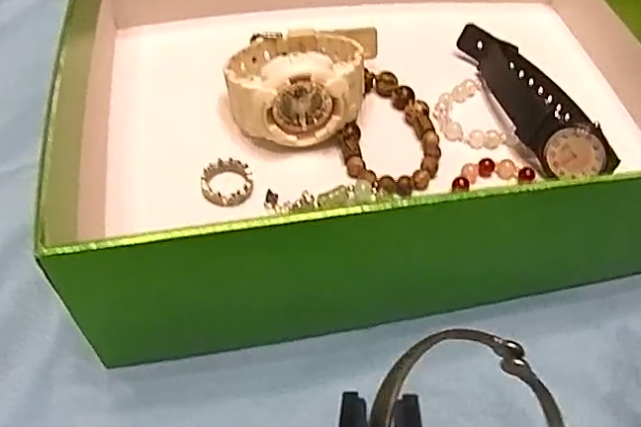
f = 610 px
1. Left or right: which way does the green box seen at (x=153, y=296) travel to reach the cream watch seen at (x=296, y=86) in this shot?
right
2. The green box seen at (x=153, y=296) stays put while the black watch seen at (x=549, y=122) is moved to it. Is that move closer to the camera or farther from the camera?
closer
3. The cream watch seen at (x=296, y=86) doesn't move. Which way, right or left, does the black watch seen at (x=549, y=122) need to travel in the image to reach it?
left
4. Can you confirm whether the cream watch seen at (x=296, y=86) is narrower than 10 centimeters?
yes
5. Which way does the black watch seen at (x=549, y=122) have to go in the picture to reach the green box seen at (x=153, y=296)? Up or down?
down
